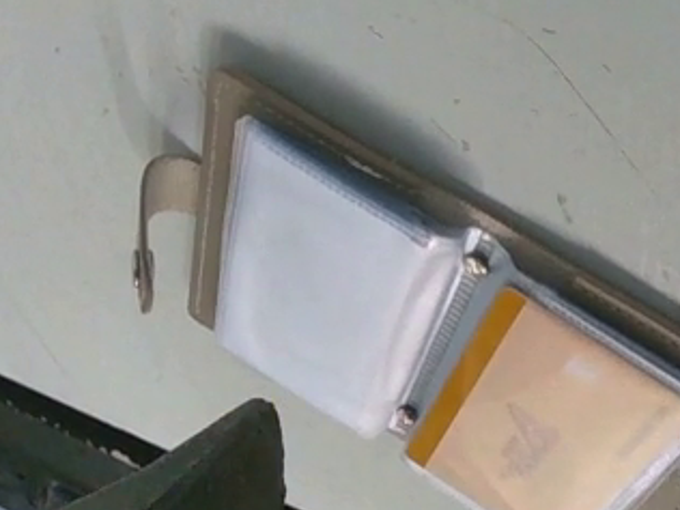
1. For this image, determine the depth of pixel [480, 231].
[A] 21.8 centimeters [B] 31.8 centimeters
[A] 21.8 centimeters
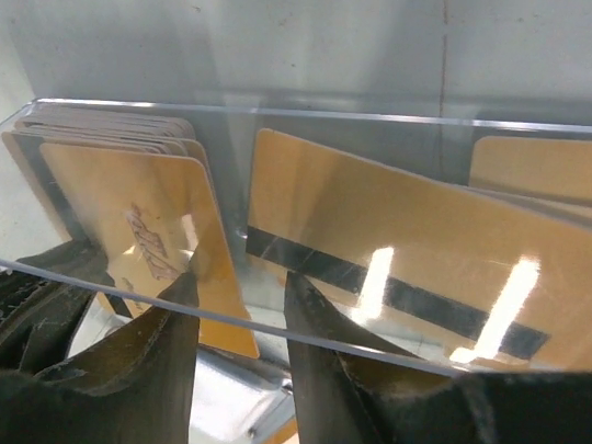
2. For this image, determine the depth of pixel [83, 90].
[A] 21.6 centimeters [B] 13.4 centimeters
[B] 13.4 centimeters
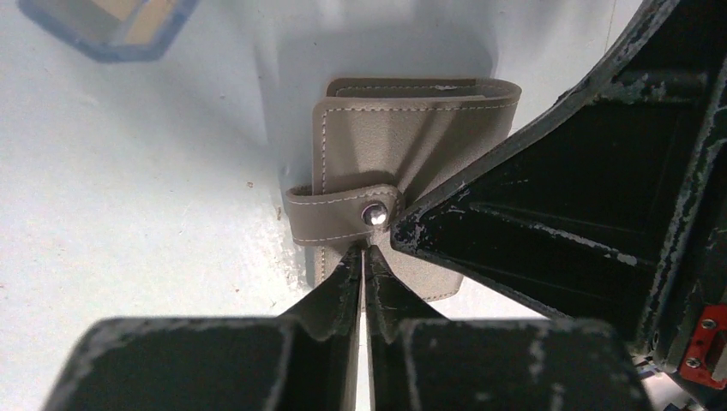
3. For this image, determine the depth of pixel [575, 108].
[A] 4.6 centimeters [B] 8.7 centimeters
[B] 8.7 centimeters
